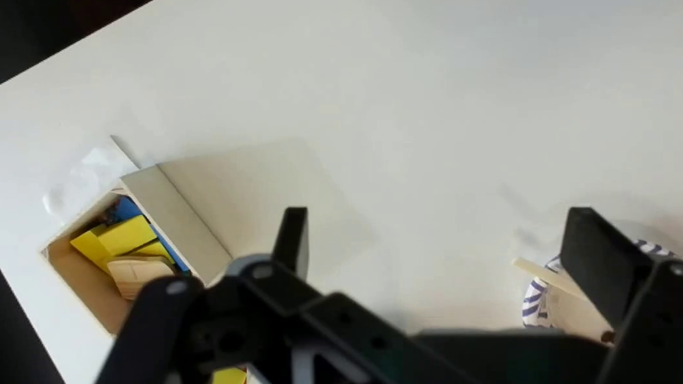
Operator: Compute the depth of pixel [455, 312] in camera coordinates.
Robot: 487 mm
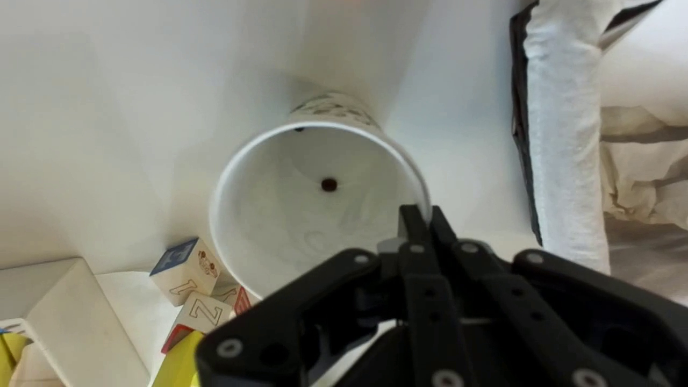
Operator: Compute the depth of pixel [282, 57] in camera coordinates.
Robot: 234 mm
